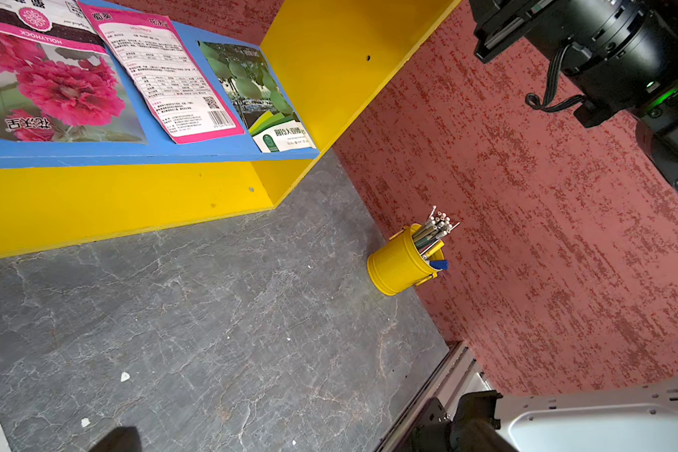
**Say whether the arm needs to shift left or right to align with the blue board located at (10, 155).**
left

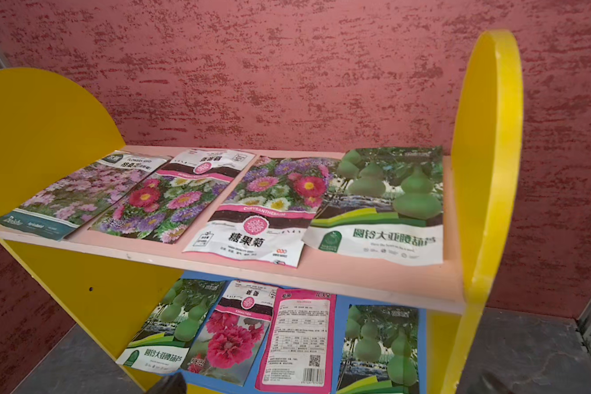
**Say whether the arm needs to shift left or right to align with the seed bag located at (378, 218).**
right

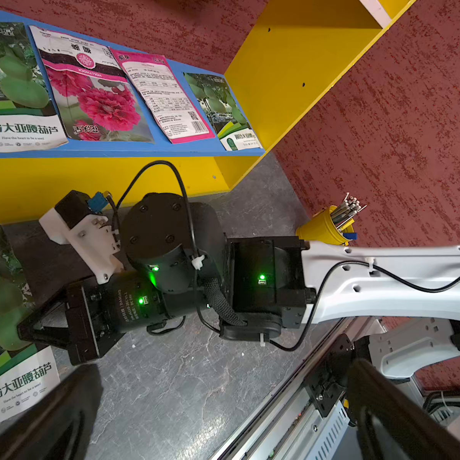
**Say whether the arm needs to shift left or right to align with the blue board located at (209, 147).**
left

